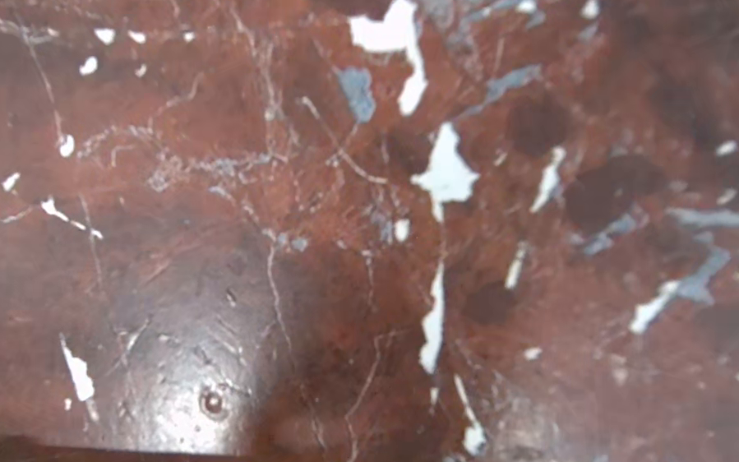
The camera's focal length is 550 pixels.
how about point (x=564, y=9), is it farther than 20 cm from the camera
no
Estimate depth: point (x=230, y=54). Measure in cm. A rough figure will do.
10 cm
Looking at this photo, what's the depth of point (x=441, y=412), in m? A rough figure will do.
0.11 m
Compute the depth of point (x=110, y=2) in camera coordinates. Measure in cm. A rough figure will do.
10 cm
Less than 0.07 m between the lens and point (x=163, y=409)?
no
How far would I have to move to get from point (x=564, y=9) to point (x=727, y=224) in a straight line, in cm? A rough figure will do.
4 cm
